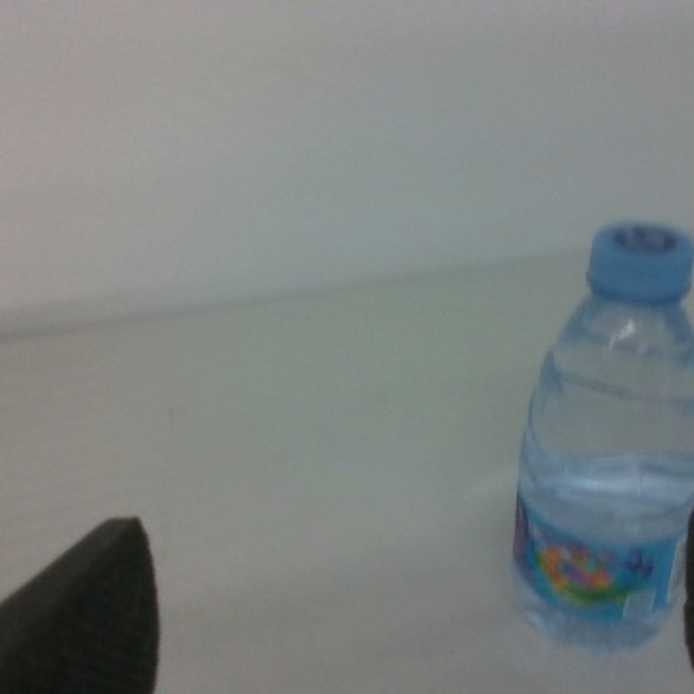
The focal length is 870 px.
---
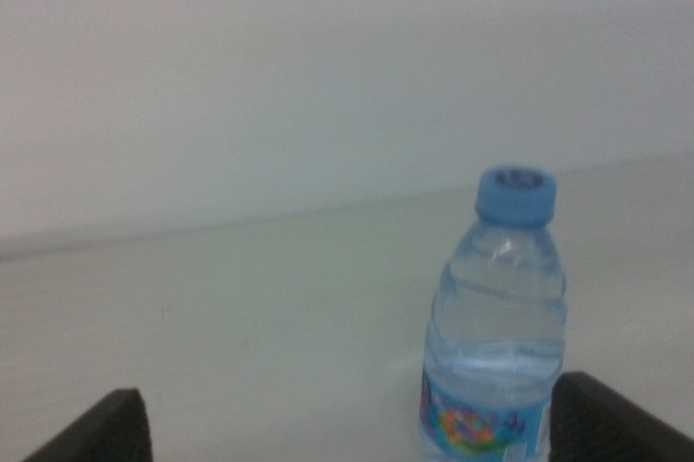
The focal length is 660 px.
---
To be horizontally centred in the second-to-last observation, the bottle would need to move left.
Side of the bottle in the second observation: right.
